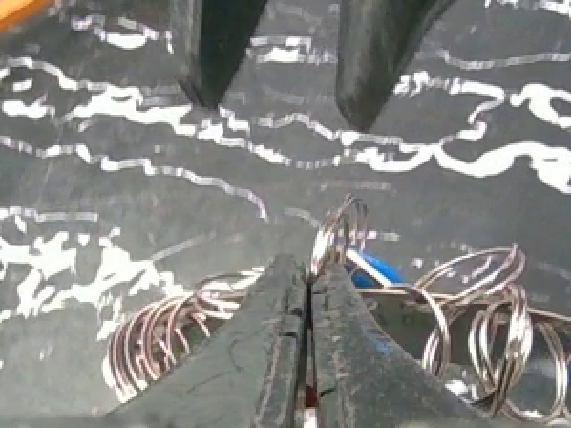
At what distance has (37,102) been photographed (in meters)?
0.458

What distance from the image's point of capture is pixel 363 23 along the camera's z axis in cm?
14.1

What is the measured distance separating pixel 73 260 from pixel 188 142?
0.271 ft

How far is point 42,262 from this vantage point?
37.4cm

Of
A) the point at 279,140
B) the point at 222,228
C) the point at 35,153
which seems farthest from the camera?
the point at 35,153

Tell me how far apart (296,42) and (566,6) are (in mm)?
145

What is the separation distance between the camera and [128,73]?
461mm

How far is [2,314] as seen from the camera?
35.9 centimetres

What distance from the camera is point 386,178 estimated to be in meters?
0.369

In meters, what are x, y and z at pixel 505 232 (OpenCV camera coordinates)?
(0.090, 0.007, 0.336)

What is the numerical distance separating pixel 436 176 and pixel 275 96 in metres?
0.103

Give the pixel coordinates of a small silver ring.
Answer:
[342,230]

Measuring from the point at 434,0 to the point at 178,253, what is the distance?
22.5 centimetres

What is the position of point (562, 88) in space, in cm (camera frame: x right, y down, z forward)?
(13.3, -6.0, 38.6)

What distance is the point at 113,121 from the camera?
434mm

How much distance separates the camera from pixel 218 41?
16.3 cm

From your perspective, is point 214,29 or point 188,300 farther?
point 188,300
